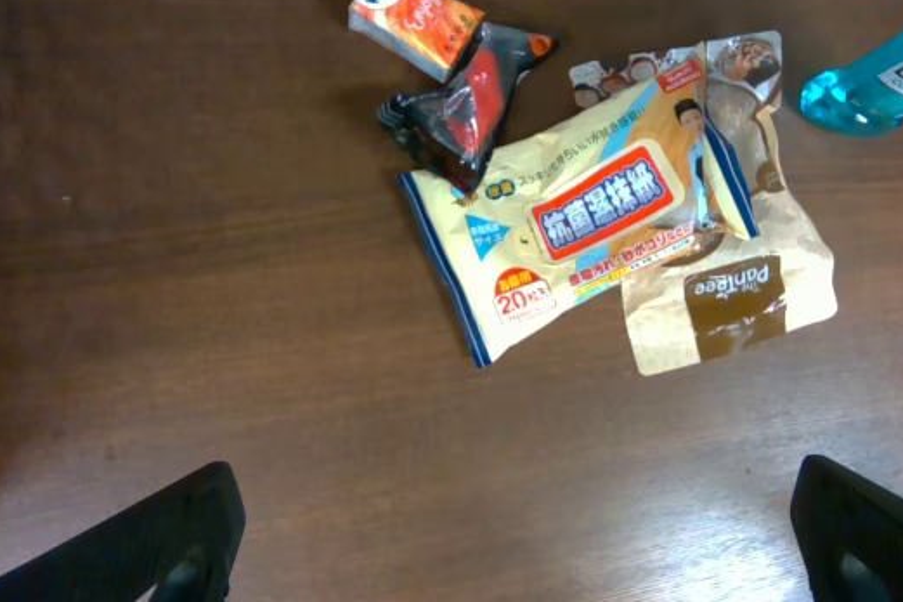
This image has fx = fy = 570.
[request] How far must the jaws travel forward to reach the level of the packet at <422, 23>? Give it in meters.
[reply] 0.326 meters
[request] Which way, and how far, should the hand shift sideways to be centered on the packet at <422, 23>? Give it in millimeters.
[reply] left: 63 millimeters
